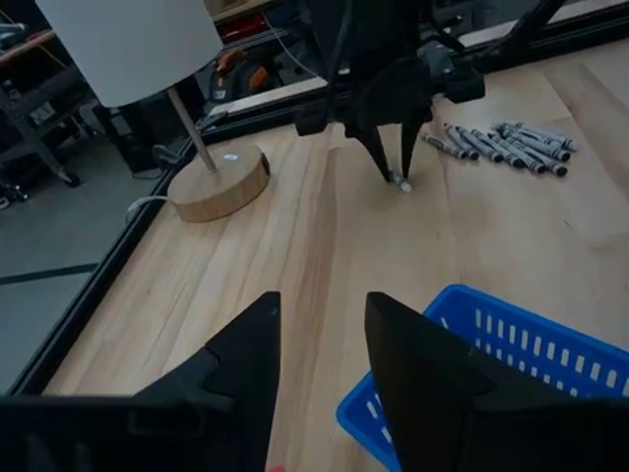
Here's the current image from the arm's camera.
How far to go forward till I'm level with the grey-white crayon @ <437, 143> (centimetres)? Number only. 40
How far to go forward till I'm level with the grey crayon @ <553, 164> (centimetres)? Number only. 29
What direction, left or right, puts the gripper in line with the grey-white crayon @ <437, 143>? right
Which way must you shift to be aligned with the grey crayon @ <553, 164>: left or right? right
